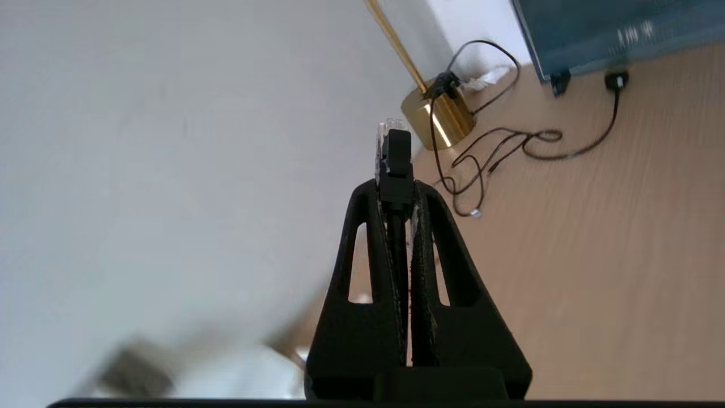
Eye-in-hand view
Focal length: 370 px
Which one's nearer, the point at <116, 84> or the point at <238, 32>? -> the point at <116, 84>
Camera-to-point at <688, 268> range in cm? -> 32.4 centimeters
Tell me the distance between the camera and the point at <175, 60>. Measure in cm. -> 49.6 centimeters
